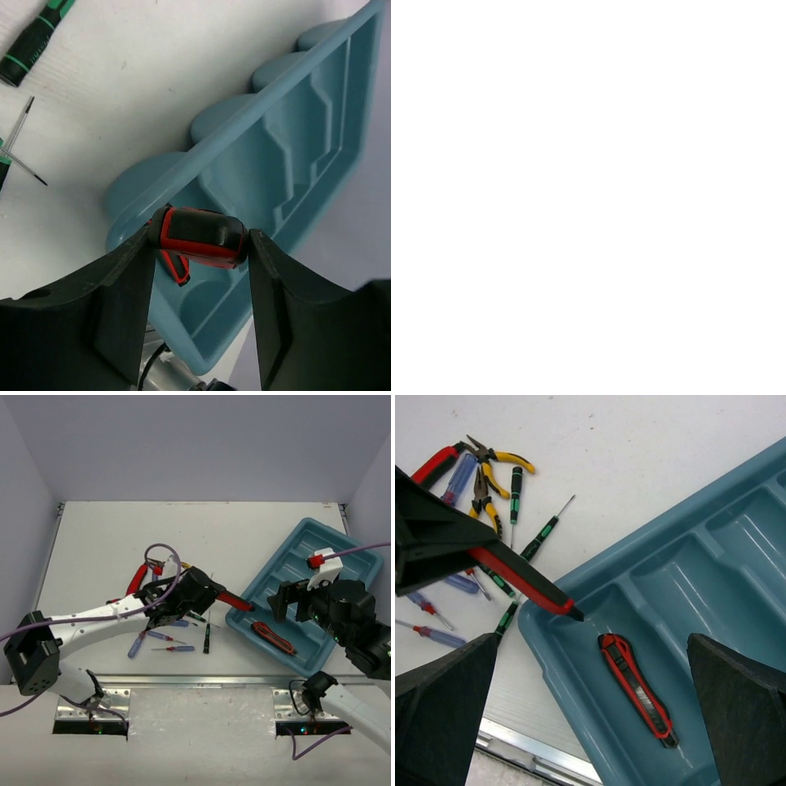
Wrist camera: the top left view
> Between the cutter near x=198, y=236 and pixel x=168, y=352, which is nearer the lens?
That's the cutter near x=198, y=236.
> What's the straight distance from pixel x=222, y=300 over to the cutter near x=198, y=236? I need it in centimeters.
The distance is about 35.3 cm.
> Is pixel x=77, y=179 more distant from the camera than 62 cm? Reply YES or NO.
NO.
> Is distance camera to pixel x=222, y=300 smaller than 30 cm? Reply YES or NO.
NO.
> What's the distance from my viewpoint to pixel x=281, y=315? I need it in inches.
I'd estimate 2.8 in.
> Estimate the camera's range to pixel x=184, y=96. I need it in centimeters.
Looks like 34.8 cm.
